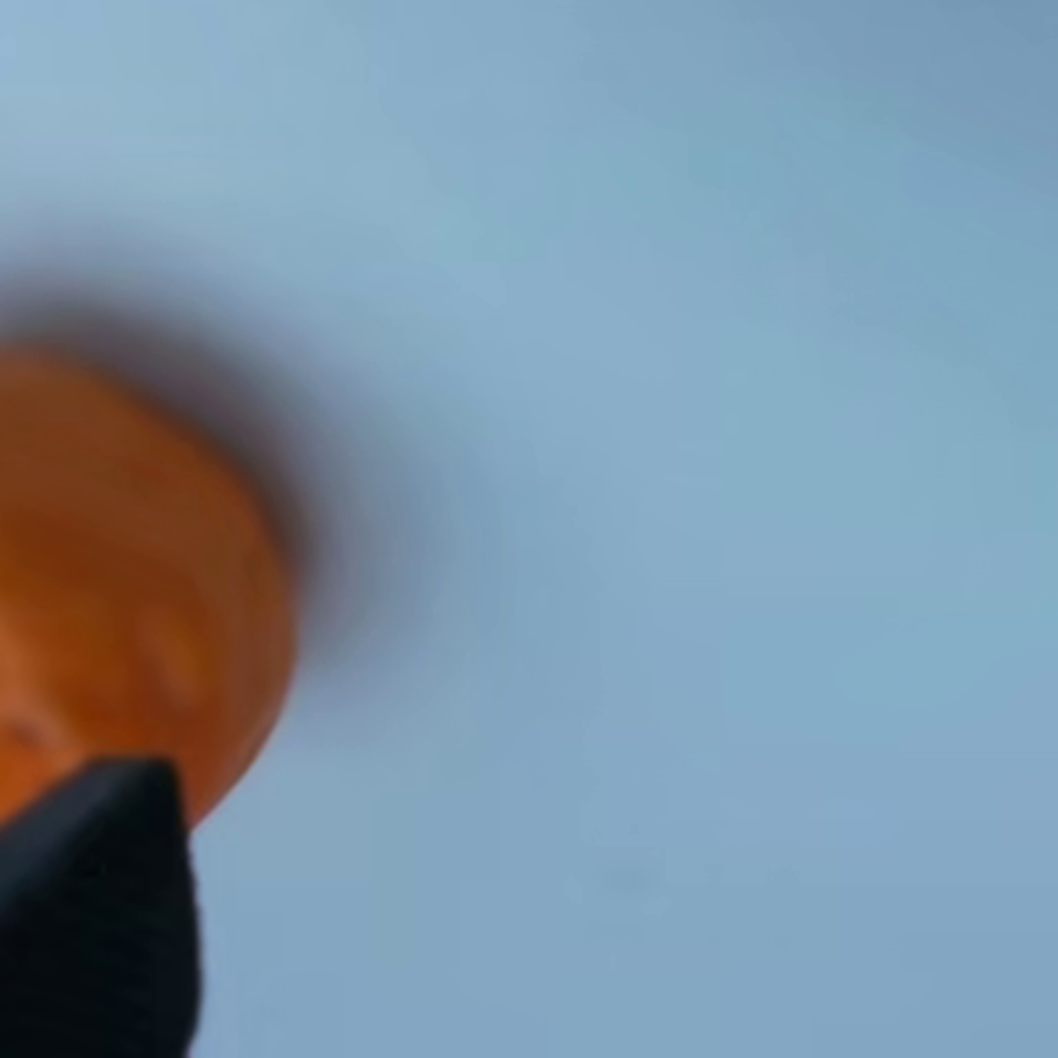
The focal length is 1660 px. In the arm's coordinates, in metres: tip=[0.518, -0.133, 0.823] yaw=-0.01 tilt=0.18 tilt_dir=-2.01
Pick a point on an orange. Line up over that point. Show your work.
Orange: pixel (70, 589)
Where the gripper would land: (815, 196)
Error right in the image ~ -0.087 m
Error up in the image ~ -0.032 m
Image right, in the arm's axes = (cos(yaw), sin(yaw)) = (cos(-0.01), sin(-0.01)) = (1.000, -0.010)
Image up, in the arm's axes = (-sin(yaw), cos(yaw)) = (0.010, 1.000)
Move = error right * image right + error up * image up = -0.087 * (1.000, -0.010) + (-0.032) * (0.010, 1.000) = (-0.087, -0.031) m
Goal = tip + move = (0.518, -0.133) + (-0.087, -0.031) = (0.431, -0.164) m
Length of the move = sqrt((-0.087)**2 + (-0.031)**2) = 0.092 m
Lined up to begin with (within 0.02 m)? 0.092 >= 0.02, so no
